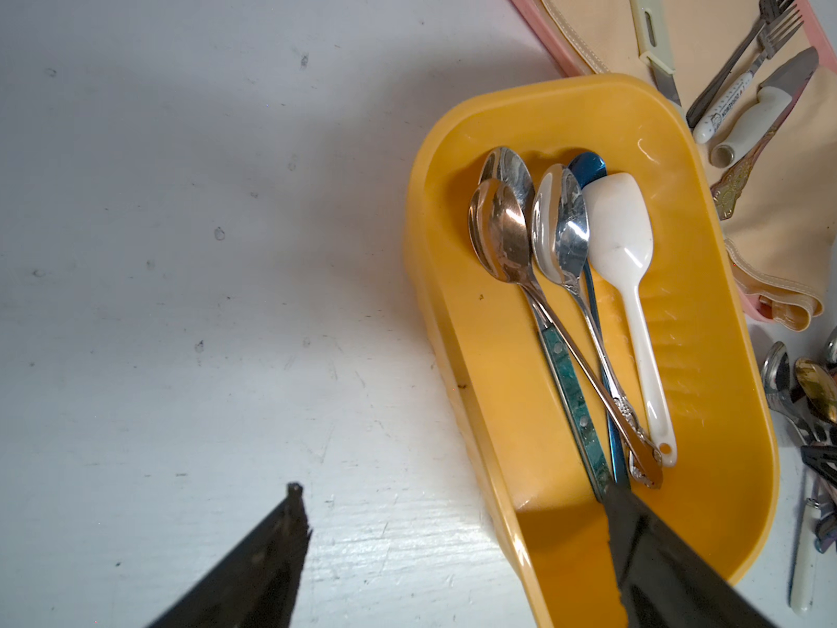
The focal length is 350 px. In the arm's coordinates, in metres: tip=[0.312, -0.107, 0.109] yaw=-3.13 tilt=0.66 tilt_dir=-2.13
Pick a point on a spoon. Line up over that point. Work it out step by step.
Spoon: at (499, 230)
Where the gripper would land: (383, 423)
Gap right in the image ≈ 0.053 m
Gap up in the image ≈ 0.093 m
Image right, in the arm's axes = (cos(yaw), sin(yaw)) = (cos(-3.13), sin(-3.13)) = (-1.000, -0.012)
Image up, in the arm's axes = (-sin(yaw), cos(yaw)) = (0.012, -1.000)
Move = gap right × image right + gap up × image up = 0.053 × (-1.000, -0.012) + 0.093 × (0.012, -1.000) = (-0.052, -0.094) m
Goal = tip + move = (0.312, -0.107) + (-0.052, -0.094) = (0.260, -0.201) m
Length of the move = √((-0.052)² + (-0.094)²) = 0.107 m
Already lined up (within 0.02 m)? 0.107 ≥ 0.02, so no
